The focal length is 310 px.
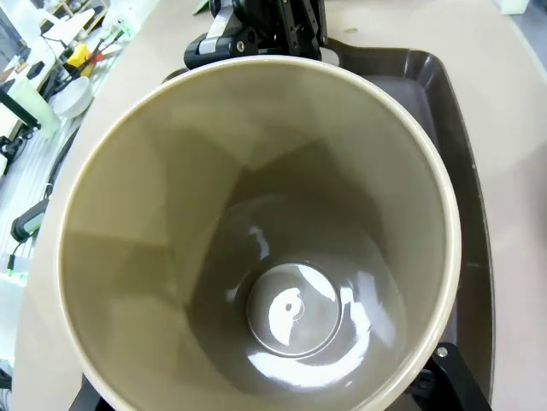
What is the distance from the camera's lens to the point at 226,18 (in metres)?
0.13

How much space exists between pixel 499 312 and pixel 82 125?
0.50 metres

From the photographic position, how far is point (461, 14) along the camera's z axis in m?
0.30

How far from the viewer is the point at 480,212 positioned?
178 mm

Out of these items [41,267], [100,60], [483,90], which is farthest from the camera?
[100,60]

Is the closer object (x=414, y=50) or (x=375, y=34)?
(x=414, y=50)

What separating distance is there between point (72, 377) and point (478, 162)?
405 mm

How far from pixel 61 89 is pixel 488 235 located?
94.1 centimetres

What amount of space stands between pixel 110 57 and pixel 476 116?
865mm

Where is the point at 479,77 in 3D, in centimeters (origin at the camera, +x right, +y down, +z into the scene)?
(20.9, -13.9, 25.1)

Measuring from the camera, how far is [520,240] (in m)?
0.18

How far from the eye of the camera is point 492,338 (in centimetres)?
14.6

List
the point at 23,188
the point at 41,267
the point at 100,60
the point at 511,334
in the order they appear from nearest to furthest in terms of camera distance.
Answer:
the point at 511,334 → the point at 41,267 → the point at 23,188 → the point at 100,60

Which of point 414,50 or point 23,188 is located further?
point 23,188

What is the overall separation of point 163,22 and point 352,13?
310mm

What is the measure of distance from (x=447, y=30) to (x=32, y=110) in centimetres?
79.2

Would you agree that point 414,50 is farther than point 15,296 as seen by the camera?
No

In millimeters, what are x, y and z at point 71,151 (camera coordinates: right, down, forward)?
(-271, -79, 339)

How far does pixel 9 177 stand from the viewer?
1.986 feet

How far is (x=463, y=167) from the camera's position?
0.651ft

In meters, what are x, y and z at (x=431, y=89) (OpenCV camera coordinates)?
(0.141, -0.113, 0.246)

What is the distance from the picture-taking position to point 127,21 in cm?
64.0

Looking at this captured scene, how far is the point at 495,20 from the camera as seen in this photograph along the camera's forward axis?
0.28 m
